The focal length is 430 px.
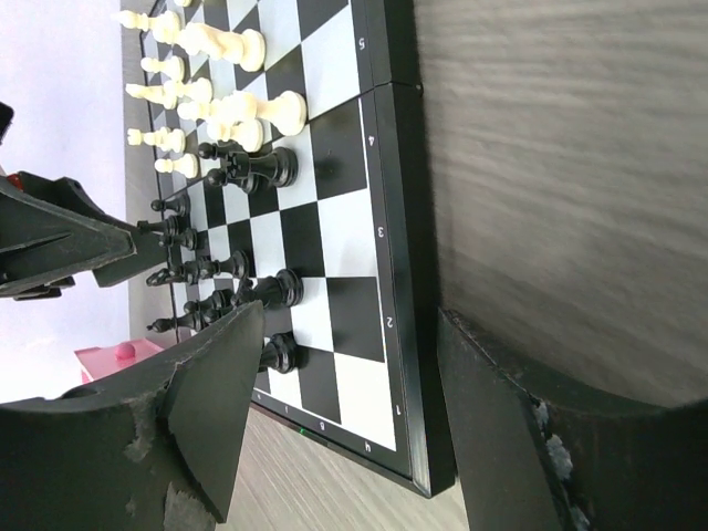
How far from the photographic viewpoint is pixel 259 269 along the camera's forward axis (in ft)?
0.74

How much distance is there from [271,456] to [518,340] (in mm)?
207

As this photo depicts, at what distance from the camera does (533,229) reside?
0.399ft

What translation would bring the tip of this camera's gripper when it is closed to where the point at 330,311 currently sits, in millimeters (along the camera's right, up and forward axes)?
(-8, -1, 28)

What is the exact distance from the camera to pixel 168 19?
27.4cm

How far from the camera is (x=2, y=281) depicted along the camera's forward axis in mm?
262

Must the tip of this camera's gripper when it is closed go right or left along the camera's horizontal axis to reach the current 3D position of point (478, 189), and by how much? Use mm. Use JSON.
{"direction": "right", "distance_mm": 41}

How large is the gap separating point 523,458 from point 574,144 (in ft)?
0.26

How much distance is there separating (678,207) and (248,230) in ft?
0.61

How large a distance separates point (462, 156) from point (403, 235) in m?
0.03

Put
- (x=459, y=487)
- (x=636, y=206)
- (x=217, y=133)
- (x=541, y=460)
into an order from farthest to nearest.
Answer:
1. (x=217, y=133)
2. (x=459, y=487)
3. (x=636, y=206)
4. (x=541, y=460)

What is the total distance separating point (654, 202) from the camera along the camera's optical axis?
9.8 cm

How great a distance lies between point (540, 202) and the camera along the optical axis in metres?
0.12

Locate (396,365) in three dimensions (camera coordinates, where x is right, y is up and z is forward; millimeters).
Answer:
(14, -35, 150)

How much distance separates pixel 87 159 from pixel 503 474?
0.61 meters

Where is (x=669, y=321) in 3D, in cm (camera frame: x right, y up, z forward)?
(7.2, -1.3, 9.8)

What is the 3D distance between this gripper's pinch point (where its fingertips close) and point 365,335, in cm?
1.6

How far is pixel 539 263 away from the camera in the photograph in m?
0.12

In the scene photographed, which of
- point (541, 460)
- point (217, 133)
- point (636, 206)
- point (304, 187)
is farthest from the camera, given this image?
point (217, 133)

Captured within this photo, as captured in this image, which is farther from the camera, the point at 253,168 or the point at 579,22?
the point at 253,168

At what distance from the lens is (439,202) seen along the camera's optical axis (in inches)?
5.79

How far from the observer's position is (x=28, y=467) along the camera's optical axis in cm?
4.9

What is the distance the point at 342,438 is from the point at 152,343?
15.19 inches

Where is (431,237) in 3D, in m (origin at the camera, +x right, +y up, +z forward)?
(0.026, 0.009, 0.148)

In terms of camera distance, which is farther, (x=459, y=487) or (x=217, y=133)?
(x=217, y=133)

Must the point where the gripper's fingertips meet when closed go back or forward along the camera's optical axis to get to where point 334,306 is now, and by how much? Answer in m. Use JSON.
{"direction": "forward", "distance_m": 0.025}

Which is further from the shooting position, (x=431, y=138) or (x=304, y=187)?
(x=304, y=187)
